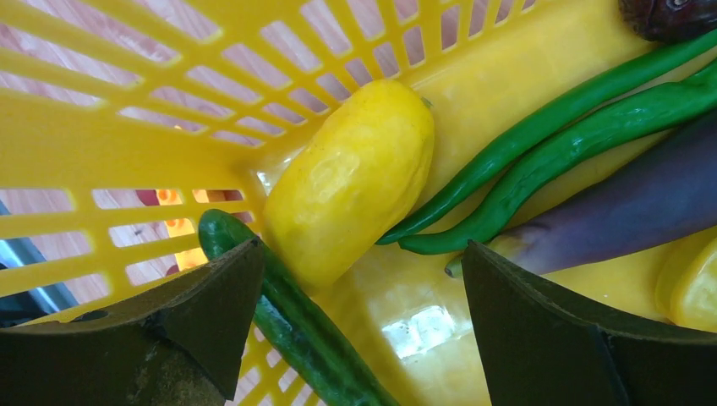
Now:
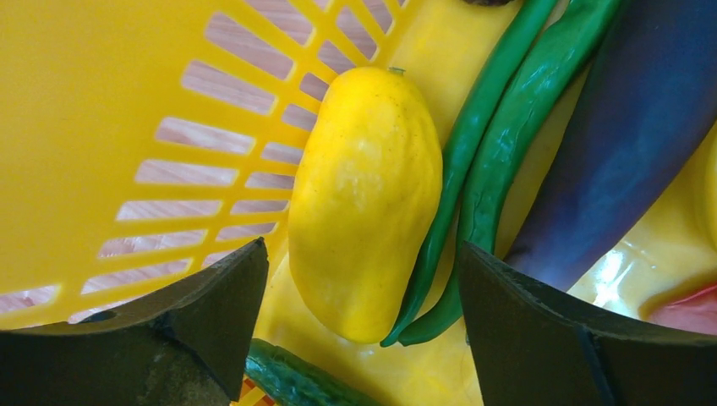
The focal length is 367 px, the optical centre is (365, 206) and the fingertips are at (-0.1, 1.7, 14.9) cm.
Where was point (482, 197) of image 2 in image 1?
[532, 174]
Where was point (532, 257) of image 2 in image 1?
[548, 234]
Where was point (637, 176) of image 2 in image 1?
[662, 222]
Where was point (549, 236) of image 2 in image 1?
[571, 225]
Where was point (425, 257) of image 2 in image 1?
[448, 197]
